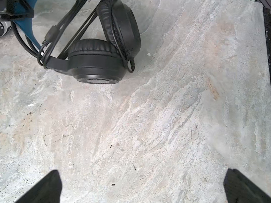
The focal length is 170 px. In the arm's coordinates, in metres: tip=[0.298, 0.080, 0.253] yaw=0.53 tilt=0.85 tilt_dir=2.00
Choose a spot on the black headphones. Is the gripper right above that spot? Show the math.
Black headphones: at (102, 50)
Where the gripper would land: (126, 160)
Error right in the image ≈ -0.046 m
Error up in the image ≈ 0.158 m
Image right, in the arm's axes = (cos(yaw), sin(yaw)) = (cos(0.53), sin(0.53)) = (0.863, 0.506)
Image up, in the arm's axes = (-sin(yaw), cos(yaw)) = (-0.506, 0.863)
Move = error right × image right + error up × image up = -0.046 × (0.863, 0.506) + 0.158 × (-0.506, 0.863) = (-0.120, 0.113) m
Target = tip + move = (0.298, 0.080) + (-0.120, 0.113) = (0.178, 0.193) m
Length of the move = √((-0.120)² + 0.113²) = 0.165 m
Lined up (within 0.02 m)? 0.165 ≥ 0.02, so no
